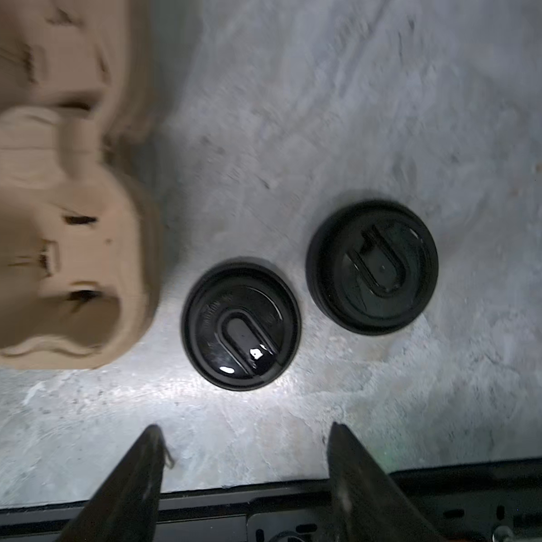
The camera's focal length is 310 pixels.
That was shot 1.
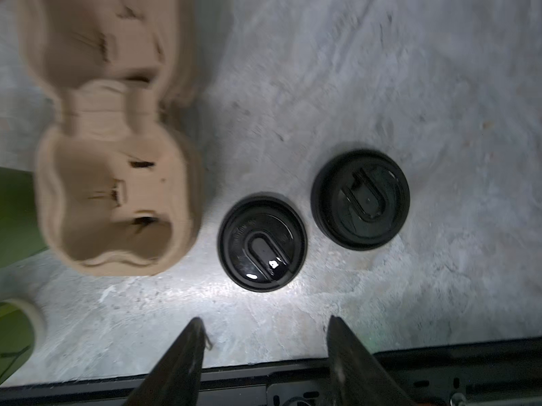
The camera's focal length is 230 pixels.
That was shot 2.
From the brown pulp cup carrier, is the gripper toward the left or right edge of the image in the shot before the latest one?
Right

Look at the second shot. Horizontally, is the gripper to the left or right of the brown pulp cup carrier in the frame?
Right

